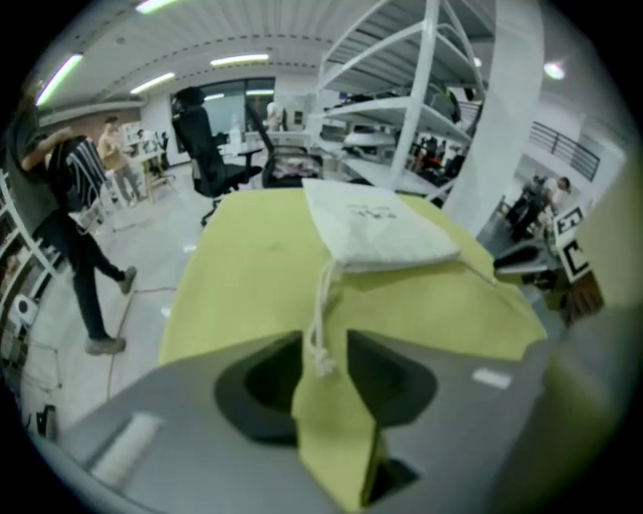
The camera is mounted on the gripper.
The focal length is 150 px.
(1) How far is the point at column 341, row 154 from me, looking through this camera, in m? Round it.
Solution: Approximately 1.03 metres.
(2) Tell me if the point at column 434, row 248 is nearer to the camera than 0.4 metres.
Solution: Yes.
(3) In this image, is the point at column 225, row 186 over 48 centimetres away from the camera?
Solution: Yes.
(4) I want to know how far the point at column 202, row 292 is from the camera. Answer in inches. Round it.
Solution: Approximately 6 inches.
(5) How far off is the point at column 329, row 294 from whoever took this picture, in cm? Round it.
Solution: Approximately 16 centimetres.
